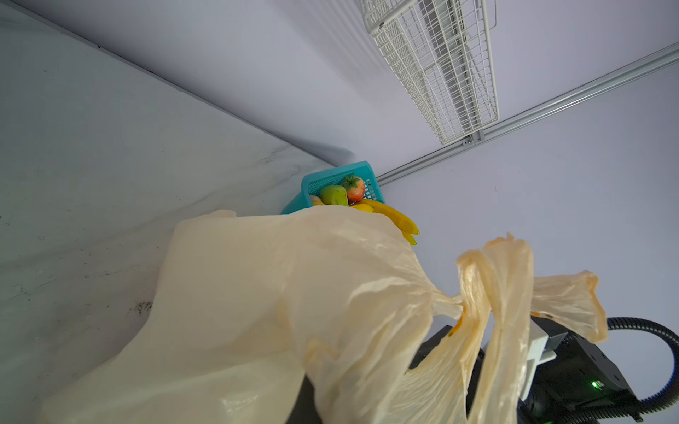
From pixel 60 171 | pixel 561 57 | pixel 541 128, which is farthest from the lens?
pixel 541 128

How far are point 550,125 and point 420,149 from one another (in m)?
0.346

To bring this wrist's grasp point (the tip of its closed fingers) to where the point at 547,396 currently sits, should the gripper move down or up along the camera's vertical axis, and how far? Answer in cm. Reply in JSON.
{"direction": "down", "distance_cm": 15.1}

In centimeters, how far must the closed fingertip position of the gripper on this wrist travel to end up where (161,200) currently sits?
32.7

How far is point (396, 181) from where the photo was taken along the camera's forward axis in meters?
0.917

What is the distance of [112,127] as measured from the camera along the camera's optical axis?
0.298 meters

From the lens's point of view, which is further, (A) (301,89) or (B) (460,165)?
(B) (460,165)

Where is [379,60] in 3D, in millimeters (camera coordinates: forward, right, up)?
(441, 84, 256)

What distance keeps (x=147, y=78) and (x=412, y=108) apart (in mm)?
527

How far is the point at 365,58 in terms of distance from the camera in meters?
0.431

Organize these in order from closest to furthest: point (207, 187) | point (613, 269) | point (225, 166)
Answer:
point (207, 187)
point (225, 166)
point (613, 269)

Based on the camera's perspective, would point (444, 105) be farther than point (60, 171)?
Yes

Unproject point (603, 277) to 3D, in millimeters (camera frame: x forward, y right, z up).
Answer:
(579, 658, -157)

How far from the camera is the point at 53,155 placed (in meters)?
0.248

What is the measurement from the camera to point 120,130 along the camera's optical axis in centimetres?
30.4

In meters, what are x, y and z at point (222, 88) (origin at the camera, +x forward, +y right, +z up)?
(0.427, -0.199, 0.202)

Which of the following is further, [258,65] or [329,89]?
[329,89]

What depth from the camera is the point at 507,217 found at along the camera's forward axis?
705 mm

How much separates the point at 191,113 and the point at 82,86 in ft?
0.418

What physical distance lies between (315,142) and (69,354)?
55.0 centimetres

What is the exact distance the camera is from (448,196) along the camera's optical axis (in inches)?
31.71

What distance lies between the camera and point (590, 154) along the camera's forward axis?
2.021 ft

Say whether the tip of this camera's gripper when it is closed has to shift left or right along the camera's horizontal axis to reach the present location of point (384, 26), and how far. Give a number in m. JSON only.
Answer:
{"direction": "right", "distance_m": 0.041}

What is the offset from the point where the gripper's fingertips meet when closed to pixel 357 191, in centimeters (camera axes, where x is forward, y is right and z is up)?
(51.3, 6.1, 9.2)

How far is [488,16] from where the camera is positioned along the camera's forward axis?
384 millimetres

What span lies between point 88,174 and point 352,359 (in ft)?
1.143
